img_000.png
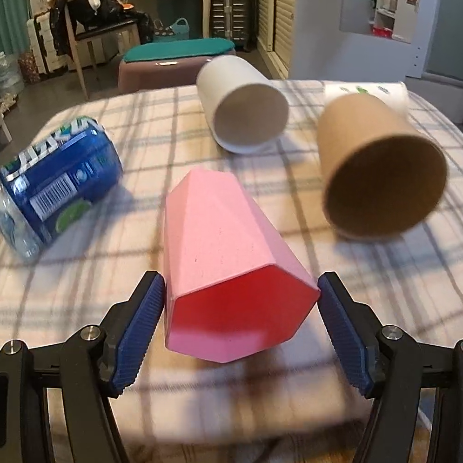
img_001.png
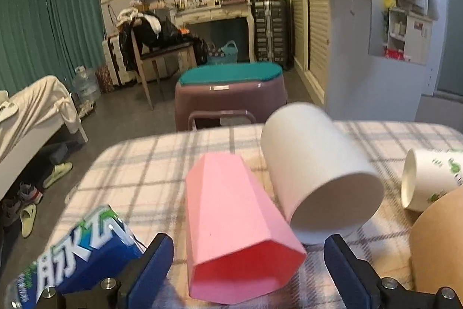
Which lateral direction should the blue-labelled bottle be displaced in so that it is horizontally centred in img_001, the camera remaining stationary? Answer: right
